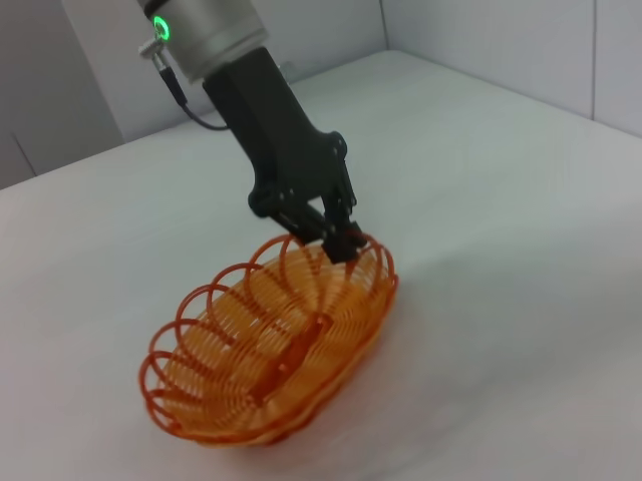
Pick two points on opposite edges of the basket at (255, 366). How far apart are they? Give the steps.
Physical size ≈ 15.8 cm
Opposite edges: (184, 438), (329, 262)
Size in pixels = √((329 − 184)² + (438 − 262)²) = 228 px
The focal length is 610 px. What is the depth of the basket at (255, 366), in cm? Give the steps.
Depth = focal length × physical size ÷ size in pixels = 610 × 15.8 ÷ 228 = 42.3 cm
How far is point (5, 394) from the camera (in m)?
0.49
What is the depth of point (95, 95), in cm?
104.6
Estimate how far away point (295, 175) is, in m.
0.38
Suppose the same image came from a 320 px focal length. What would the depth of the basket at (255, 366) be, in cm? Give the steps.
Depth = focal length × physical size ÷ size in pixels = 320 × 15.8 ÷ 228 = 22.2 cm
